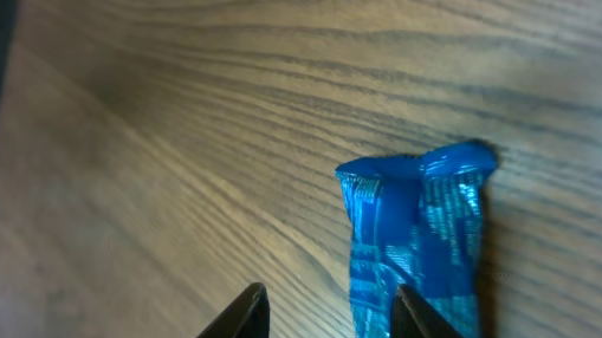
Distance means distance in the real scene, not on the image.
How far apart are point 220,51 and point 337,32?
2.98 inches

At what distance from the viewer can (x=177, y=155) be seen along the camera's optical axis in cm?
24.5

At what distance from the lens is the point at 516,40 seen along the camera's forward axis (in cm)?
14.0

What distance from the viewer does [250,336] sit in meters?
0.08

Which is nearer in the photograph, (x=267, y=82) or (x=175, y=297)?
(x=267, y=82)

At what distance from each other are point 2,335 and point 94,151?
0.24m

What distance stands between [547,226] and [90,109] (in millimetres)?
302

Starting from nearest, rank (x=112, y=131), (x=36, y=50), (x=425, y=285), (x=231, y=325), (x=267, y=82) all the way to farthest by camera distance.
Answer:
(x=231, y=325)
(x=425, y=285)
(x=267, y=82)
(x=112, y=131)
(x=36, y=50)

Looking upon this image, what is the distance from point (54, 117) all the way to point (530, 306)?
13.89 inches

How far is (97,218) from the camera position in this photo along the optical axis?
11.61 inches

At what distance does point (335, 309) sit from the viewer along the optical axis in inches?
7.41

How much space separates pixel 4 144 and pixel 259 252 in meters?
0.31

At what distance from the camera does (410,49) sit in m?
0.16

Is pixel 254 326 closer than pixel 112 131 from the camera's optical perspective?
Yes

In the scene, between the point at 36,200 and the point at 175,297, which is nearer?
the point at 175,297

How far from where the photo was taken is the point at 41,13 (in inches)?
12.95

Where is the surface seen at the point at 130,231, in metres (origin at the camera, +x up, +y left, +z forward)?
(-0.043, 0.117, 0.274)

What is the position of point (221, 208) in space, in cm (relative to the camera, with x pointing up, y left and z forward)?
(-2.3, 4.5, 22.7)

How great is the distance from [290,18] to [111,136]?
16.4 centimetres

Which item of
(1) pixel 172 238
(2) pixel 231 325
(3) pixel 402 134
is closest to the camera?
(2) pixel 231 325

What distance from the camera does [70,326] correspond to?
1.058 ft

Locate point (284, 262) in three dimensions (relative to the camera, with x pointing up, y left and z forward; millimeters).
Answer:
(-49, 8, 204)

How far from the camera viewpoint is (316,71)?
0.19m
